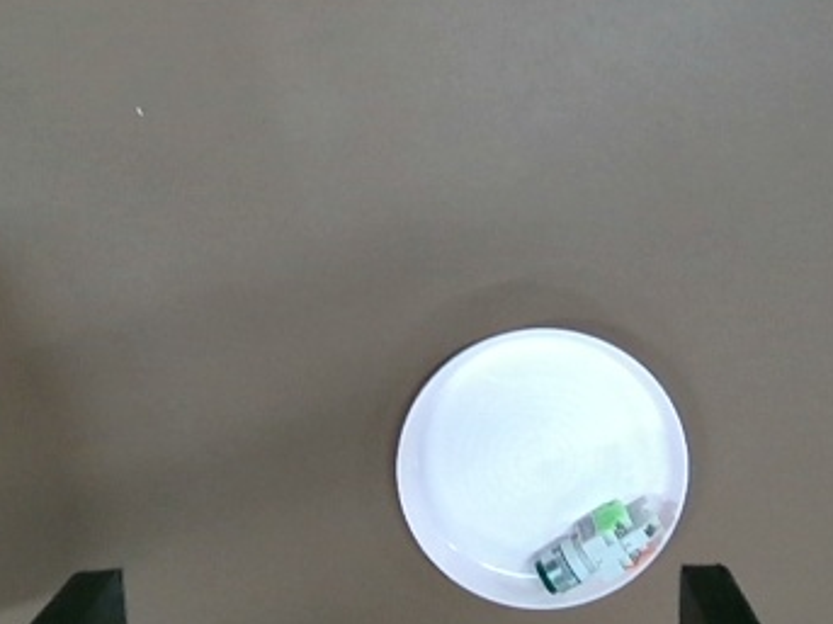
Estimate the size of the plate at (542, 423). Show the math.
Real size ≈ 18.5 cm
Edge pixels: (397, 468), (686, 468)
Apparent size = 686 − 397 = 289 px
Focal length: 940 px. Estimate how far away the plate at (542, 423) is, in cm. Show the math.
Distance = focal length × real size / apparent size = 940 × 18.5 / 289 = 60.2 cm
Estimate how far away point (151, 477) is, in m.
0.618
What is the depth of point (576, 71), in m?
0.584
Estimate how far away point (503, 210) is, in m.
0.595
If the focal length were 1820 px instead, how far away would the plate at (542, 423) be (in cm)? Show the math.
Distance = focal length × real size / apparent size = 1820 × 18.5 / 289 = 116.5 cm
